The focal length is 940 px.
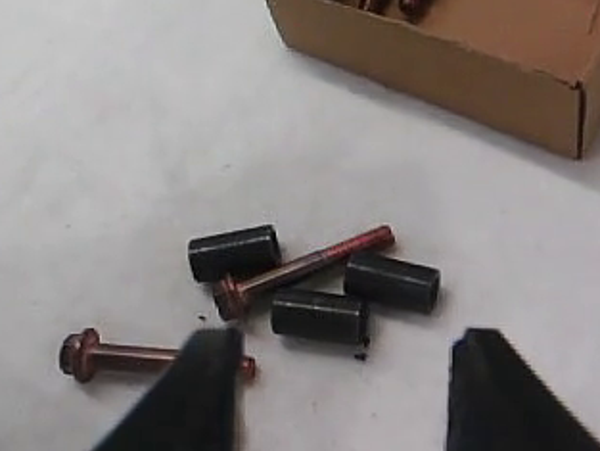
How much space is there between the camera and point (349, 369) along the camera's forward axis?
350 mm

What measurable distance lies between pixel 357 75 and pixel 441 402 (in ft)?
0.484

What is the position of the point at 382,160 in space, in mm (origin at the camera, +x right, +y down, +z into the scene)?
(34, -27, 386)

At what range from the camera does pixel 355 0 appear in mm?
421

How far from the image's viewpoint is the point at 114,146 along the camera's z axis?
420 mm

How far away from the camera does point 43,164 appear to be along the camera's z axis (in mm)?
424

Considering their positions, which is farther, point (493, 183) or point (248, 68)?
point (248, 68)

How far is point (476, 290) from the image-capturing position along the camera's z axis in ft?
1.155

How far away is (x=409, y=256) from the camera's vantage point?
364 millimetres

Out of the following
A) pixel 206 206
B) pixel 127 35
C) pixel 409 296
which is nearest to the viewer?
pixel 409 296

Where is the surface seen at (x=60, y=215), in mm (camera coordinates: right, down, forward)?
(-102, -5, 409)

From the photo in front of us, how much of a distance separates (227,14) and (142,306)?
0.480 feet

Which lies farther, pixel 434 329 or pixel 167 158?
pixel 167 158

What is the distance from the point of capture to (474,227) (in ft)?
1.193

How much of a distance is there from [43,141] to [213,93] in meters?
0.080

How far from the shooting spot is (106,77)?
43.9 centimetres

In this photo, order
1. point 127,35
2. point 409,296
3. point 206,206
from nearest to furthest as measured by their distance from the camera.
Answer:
point 409,296 < point 206,206 < point 127,35

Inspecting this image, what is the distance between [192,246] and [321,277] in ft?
0.169

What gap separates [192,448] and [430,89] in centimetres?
29.9

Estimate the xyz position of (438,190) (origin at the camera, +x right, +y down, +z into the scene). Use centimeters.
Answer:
(5.5, -1.4, 37.4)

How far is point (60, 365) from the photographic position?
37.3 cm

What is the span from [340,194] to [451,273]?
5.7 cm

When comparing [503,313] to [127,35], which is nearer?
[503,313]
